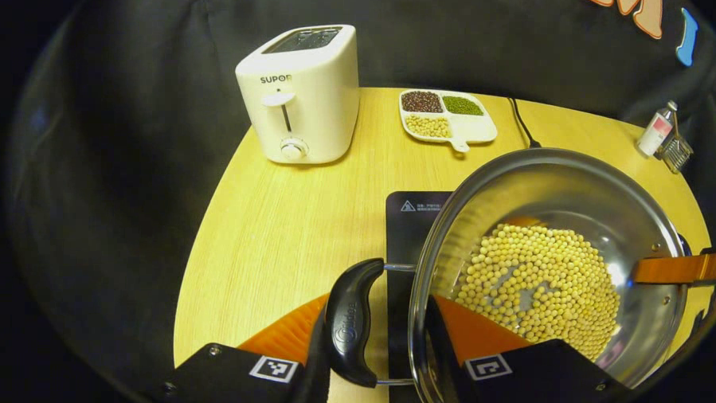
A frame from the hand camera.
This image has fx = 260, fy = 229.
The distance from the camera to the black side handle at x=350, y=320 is 113 mm.
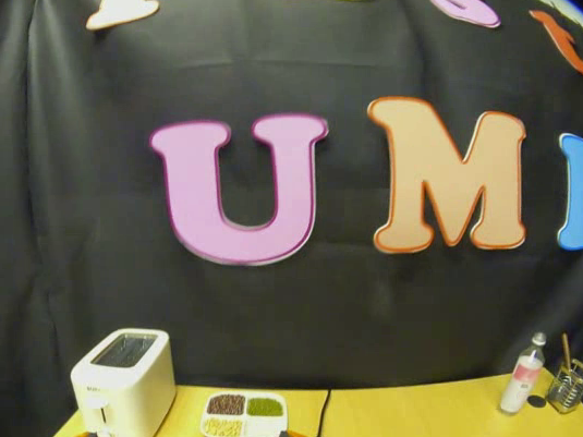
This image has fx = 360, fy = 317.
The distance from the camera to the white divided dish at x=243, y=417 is 535 mm.
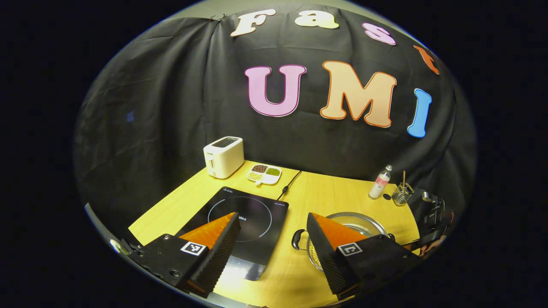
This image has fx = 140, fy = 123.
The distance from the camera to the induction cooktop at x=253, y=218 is 382 mm.
